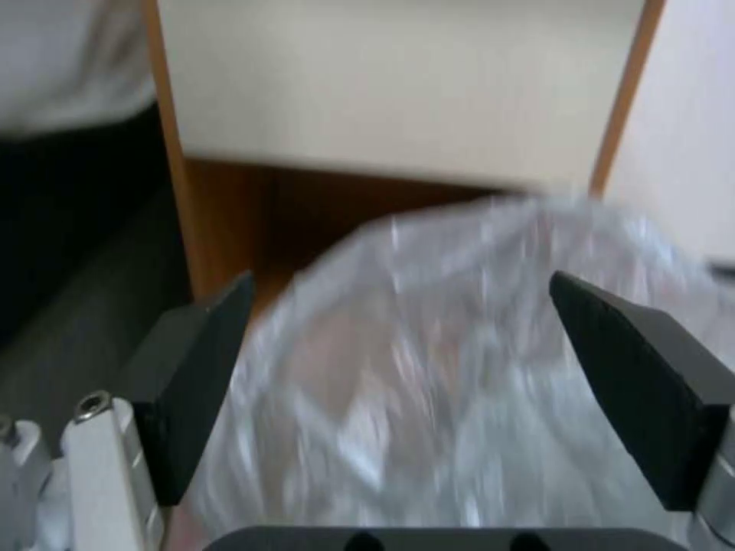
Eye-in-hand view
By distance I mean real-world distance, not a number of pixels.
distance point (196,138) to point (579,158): 33.6 cm
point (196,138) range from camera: 33.3 cm
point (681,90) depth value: 61.3 cm
